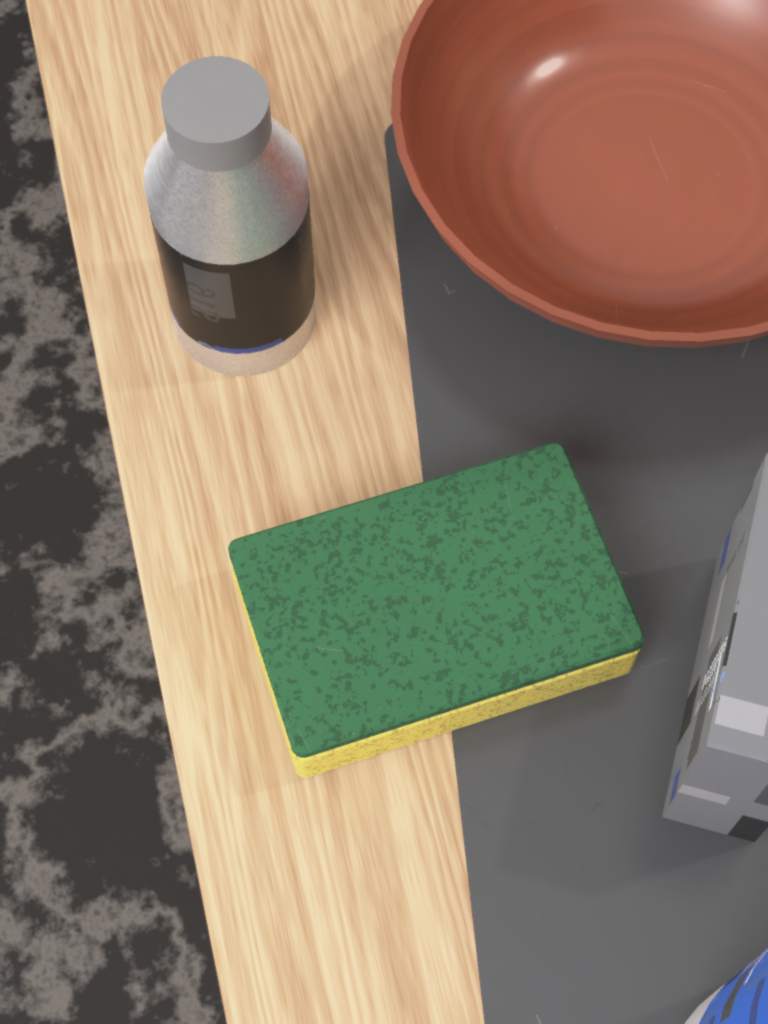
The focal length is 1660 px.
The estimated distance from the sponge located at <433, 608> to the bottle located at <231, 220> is 127 millimeters.
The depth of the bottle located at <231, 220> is 477 millimeters.
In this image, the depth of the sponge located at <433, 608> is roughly 489 millimeters.
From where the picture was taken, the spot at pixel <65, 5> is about 618 millimeters away.
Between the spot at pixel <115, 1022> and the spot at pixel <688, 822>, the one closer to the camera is the spot at pixel <688, 822>.
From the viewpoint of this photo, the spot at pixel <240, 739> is 501 millimeters away.
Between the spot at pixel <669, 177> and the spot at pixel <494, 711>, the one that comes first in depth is the spot at pixel <494, 711>.
